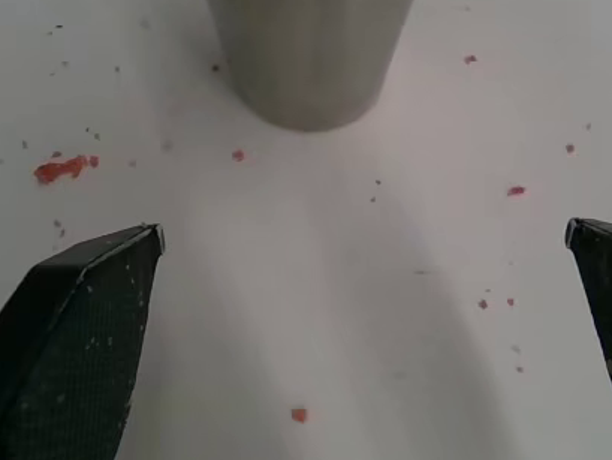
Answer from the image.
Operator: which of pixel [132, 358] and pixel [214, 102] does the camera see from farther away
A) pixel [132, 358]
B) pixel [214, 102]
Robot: B) pixel [214, 102]
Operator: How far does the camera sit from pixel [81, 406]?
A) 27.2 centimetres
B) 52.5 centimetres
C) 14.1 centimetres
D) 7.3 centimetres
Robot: D) 7.3 centimetres
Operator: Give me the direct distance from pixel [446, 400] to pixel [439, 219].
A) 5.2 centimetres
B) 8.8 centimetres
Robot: A) 5.2 centimetres
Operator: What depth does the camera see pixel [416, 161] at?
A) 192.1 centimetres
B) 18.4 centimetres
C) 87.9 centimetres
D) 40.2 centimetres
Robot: B) 18.4 centimetres
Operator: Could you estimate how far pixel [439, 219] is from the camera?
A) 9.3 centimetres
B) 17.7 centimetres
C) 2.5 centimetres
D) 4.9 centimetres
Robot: B) 17.7 centimetres
